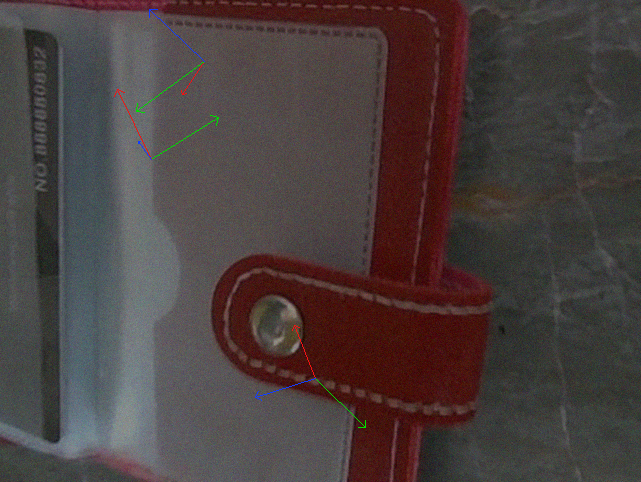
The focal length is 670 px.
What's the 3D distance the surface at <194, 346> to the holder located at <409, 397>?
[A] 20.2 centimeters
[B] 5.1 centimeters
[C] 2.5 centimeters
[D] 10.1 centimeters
B
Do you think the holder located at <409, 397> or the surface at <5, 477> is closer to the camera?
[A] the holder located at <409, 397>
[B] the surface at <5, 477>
A
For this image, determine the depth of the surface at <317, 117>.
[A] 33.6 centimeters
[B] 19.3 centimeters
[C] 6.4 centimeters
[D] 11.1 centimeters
D
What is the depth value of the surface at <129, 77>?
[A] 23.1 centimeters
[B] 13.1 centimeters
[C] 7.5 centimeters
B
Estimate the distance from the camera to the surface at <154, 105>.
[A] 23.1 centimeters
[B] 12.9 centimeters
B
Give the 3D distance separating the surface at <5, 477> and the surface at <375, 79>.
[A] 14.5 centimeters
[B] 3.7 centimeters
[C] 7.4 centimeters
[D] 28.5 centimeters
A
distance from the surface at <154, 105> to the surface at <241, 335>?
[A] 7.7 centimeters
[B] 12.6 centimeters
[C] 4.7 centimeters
C
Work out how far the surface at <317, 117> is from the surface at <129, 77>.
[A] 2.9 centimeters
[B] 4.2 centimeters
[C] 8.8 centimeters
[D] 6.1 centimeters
B
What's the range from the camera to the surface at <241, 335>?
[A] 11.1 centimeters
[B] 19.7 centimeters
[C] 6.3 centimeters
A
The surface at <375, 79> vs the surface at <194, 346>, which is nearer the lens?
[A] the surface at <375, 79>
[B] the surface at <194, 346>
A
